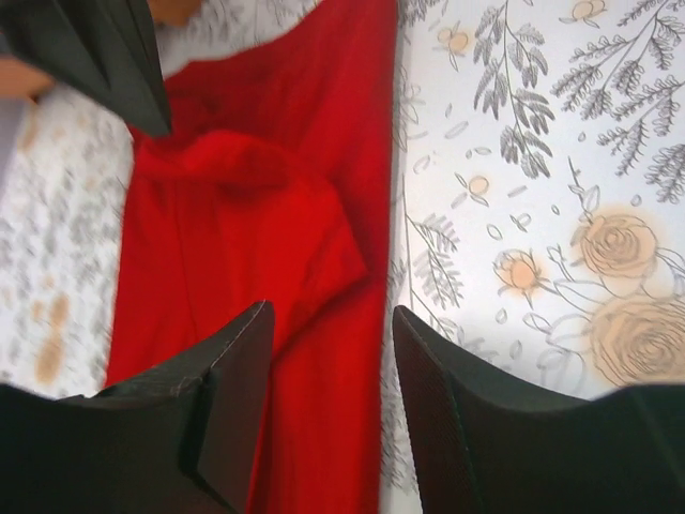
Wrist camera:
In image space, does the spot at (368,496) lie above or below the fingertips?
Below
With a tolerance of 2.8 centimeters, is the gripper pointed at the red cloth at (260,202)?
No
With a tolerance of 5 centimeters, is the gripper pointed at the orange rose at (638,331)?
No
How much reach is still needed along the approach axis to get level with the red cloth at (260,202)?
Roughly 10.4 centimeters
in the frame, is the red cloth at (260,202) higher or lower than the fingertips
Higher
